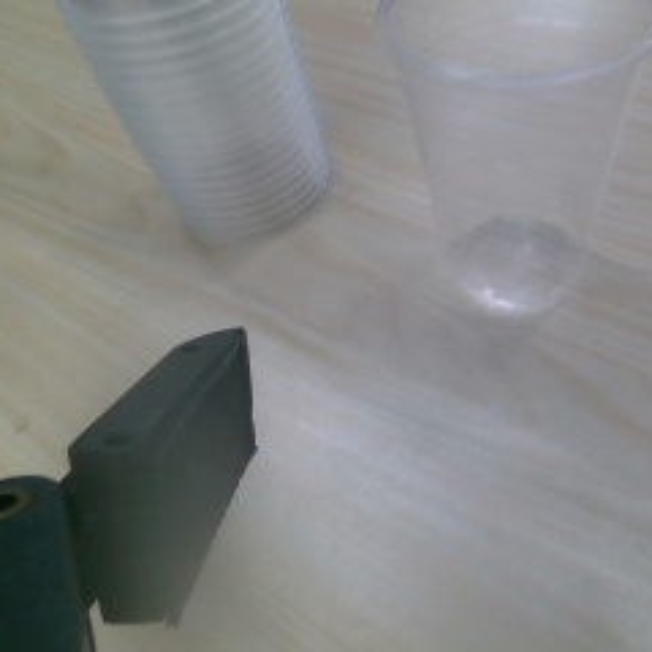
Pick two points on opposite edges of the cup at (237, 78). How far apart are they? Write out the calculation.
Real span ≈ 6.5 cm
Edge pixels: (131, 132), (296, 49)
Apparent span = sqrt((296 - 131)^2 + (132 - 49)^2) = 185 px
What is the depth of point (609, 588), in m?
0.15
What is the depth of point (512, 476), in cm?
16.8
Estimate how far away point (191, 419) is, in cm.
7.6
